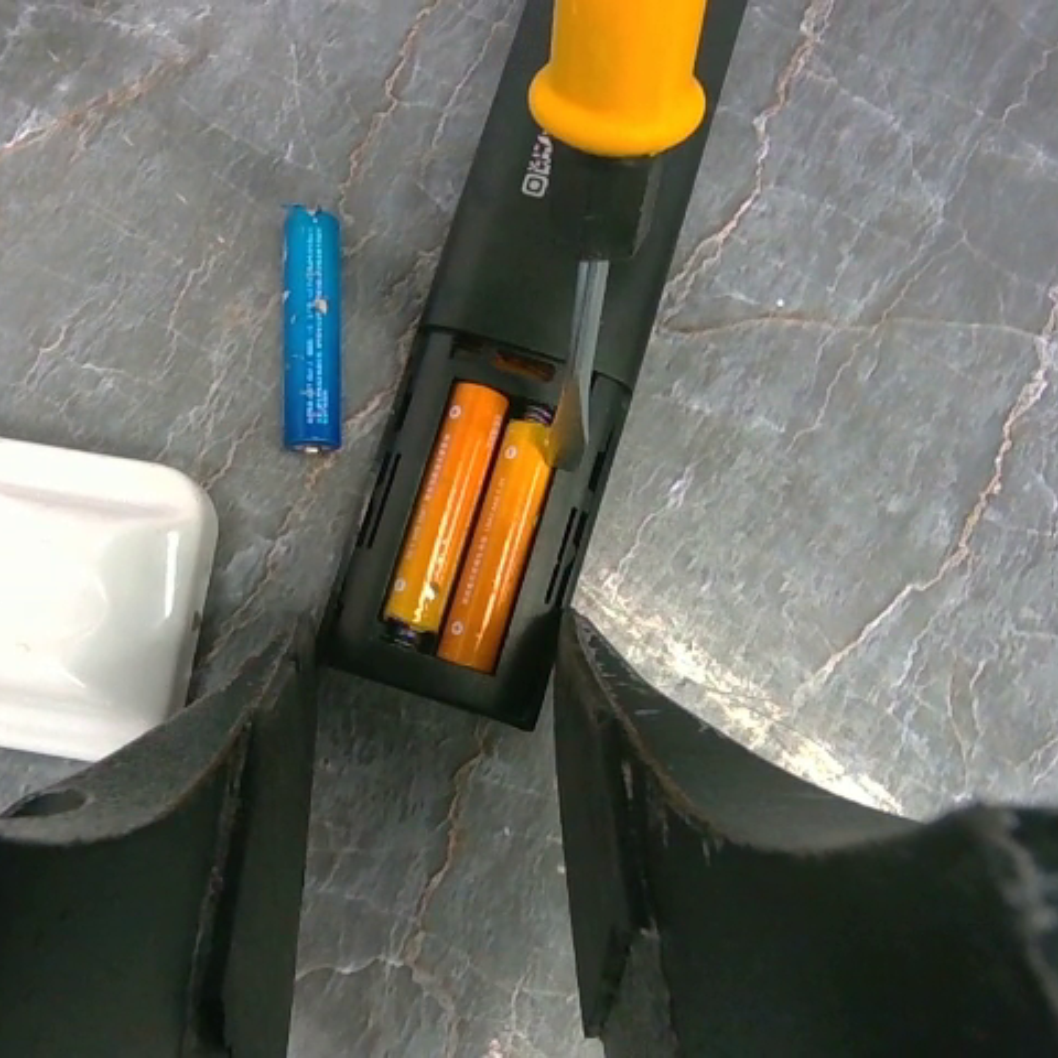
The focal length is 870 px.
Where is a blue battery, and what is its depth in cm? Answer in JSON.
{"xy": [309, 232], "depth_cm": 15.2}
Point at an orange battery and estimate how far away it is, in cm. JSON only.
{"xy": [441, 523], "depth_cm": 14.3}
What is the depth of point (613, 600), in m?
0.157
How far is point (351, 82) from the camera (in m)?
0.166
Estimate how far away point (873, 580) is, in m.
0.160
